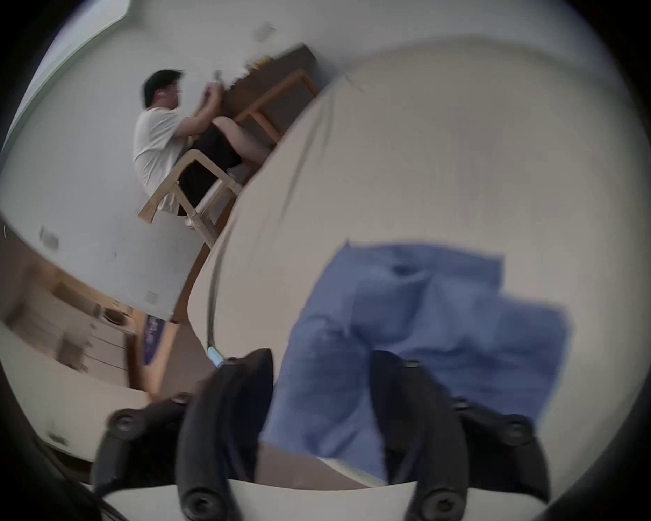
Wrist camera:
Need to know the nearer one: pixel 177,257 or pixel 185,148. Tell me briefly.
=> Pixel 185,148 is closer.
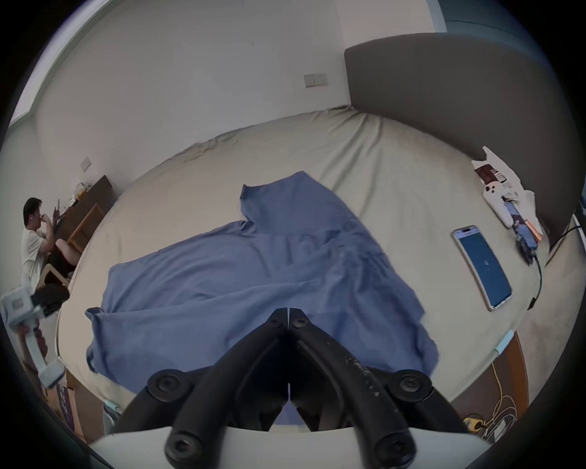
Need to know the nearer one: pixel 158,191 or pixel 247,297. Tell me briefly.
=> Pixel 247,297 is closer.
